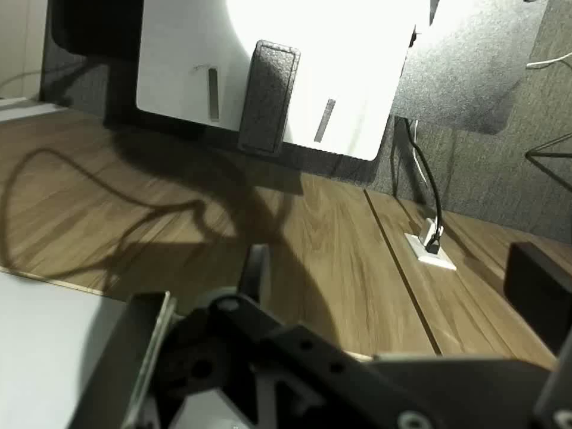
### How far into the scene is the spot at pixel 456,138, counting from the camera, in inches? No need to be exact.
48 in

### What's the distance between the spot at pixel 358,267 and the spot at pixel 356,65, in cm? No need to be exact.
37 cm

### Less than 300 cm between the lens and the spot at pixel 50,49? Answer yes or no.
yes

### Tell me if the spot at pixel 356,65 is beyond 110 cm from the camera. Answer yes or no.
no

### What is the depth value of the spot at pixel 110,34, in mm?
563 mm

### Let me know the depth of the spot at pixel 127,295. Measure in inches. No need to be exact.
21 in

